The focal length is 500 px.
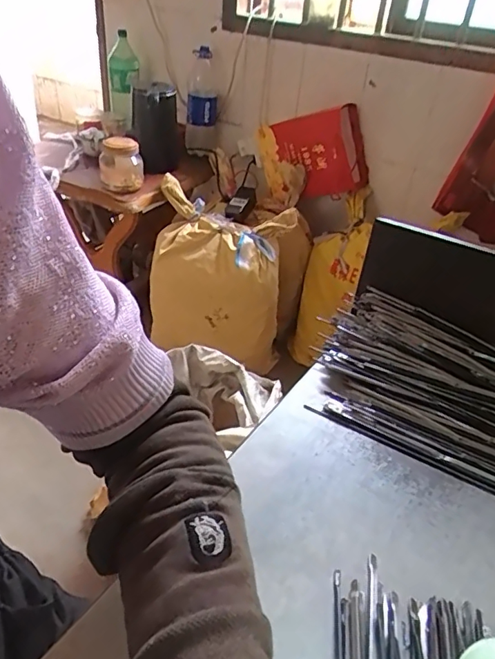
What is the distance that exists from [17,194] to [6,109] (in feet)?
0.116

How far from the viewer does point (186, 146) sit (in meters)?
1.513

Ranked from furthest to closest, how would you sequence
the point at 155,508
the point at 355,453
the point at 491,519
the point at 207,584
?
the point at 355,453
the point at 491,519
the point at 155,508
the point at 207,584

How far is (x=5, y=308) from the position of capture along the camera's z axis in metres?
0.196

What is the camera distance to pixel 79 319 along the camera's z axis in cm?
22.1

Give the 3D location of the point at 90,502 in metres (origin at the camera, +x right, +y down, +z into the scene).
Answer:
(-0.350, 0.386, 1.112)

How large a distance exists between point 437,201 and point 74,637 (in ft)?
4.042

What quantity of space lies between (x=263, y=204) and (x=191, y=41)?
0.467m

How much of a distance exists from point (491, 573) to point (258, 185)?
1.276 meters

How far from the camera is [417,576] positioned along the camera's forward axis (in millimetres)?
302

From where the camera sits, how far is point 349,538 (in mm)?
324

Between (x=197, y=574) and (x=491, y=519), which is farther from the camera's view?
(x=491, y=519)

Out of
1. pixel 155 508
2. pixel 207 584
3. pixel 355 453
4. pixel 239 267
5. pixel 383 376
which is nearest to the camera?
pixel 207 584

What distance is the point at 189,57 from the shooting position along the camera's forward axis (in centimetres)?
136.2

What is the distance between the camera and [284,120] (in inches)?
52.72

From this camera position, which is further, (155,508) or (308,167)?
(308,167)

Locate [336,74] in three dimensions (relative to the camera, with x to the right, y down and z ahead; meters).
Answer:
(0.203, -0.583, 1.138)

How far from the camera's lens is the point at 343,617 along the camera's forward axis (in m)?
0.279

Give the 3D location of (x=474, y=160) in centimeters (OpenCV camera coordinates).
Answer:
(49.6, -37.0, 109.0)

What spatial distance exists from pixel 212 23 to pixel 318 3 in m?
0.295

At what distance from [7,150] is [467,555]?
13.32 inches

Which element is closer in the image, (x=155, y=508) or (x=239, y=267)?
(x=155, y=508)

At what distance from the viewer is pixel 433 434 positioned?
1.295 ft
